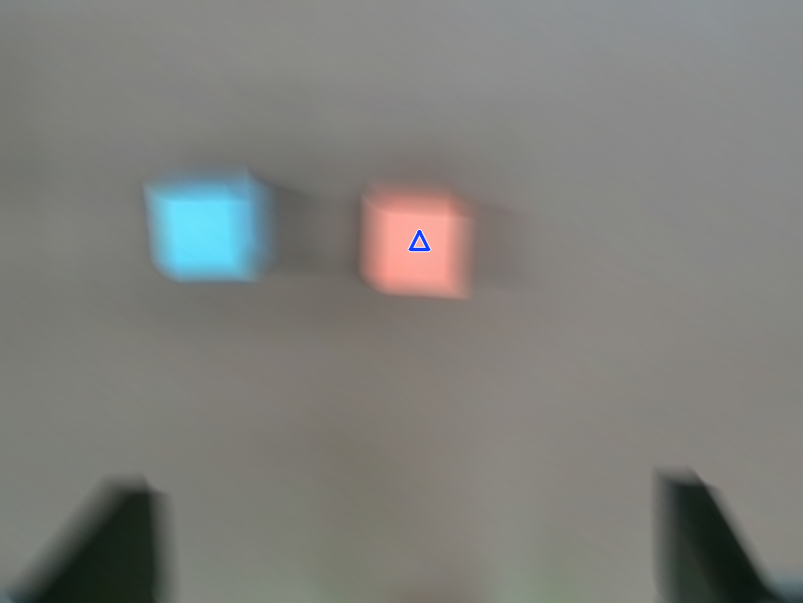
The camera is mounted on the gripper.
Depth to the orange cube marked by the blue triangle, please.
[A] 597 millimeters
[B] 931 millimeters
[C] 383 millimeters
A
